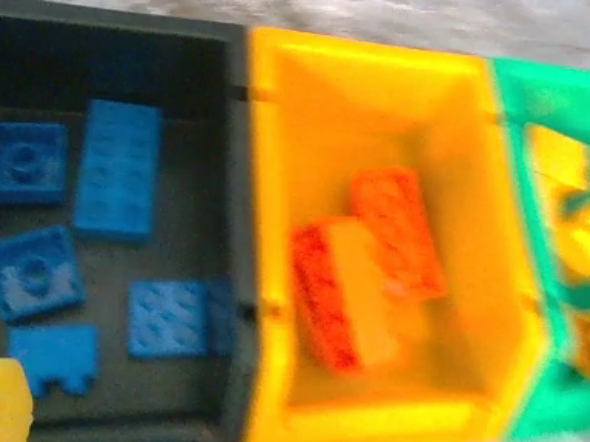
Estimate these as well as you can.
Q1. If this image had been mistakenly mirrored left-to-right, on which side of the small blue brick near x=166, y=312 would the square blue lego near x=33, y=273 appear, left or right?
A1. right

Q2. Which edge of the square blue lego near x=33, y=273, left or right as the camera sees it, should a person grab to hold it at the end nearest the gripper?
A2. right

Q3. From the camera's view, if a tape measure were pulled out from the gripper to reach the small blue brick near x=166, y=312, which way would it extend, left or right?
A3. left

